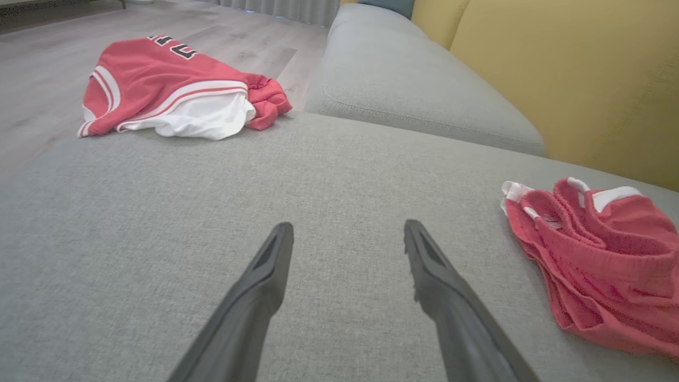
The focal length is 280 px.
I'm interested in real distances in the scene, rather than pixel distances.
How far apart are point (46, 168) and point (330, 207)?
0.256 meters

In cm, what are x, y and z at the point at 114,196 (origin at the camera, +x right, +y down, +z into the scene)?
(-17.7, 0.4, 22.1)

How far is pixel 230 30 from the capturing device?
2.345 meters

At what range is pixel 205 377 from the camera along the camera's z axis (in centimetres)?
5.1

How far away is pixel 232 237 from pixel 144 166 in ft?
0.407

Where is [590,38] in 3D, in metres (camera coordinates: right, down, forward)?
(0.573, -0.350, 0.613)

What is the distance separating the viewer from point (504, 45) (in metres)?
0.958

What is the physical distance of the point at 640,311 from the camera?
6.61 inches

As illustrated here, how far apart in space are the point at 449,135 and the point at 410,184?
0.373 meters

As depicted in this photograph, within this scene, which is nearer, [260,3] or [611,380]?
[611,380]

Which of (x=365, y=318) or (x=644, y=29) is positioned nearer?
(x=365, y=318)

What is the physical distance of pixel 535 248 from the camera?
0.219 meters

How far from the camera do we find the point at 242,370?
5.9 centimetres

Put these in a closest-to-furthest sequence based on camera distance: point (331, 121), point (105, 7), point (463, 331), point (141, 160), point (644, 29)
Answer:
point (463, 331) → point (141, 160) → point (331, 121) → point (644, 29) → point (105, 7)

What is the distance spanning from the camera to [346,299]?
17.8 cm

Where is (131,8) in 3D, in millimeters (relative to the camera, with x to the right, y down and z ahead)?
(-1757, -1543, 2387)

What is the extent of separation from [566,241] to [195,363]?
243 millimetres

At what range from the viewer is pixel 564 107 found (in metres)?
0.652

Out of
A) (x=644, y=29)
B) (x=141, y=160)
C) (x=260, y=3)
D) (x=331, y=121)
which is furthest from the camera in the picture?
(x=260, y=3)

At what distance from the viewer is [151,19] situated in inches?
85.98

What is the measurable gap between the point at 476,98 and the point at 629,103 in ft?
0.954

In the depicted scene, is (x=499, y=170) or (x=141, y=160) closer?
(x=141, y=160)

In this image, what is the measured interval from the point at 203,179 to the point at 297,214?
0.301 ft
